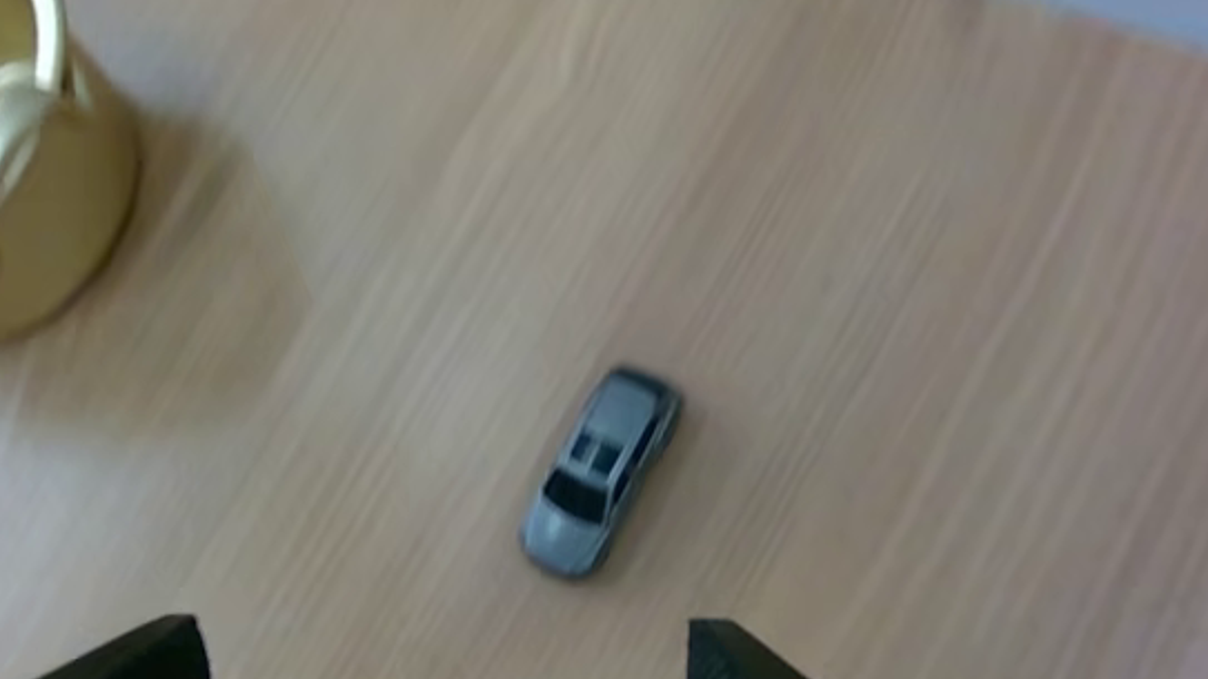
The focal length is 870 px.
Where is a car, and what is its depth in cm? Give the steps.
Location: (619, 437)
Endpoints: (546, 571), (651, 377)
Size in pixels = sqrt((651 - 546)^2 + (571 - 377)^2) = 221 px
Real size: about 6.5 cm
Distance = focal length * real size / size in pixels = 870 * 6.5 / 221 = 25.6 cm
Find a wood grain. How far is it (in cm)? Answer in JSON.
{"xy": [497, 136], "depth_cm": 30.8}
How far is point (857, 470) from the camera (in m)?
0.254
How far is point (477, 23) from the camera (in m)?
0.321
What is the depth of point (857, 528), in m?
0.250
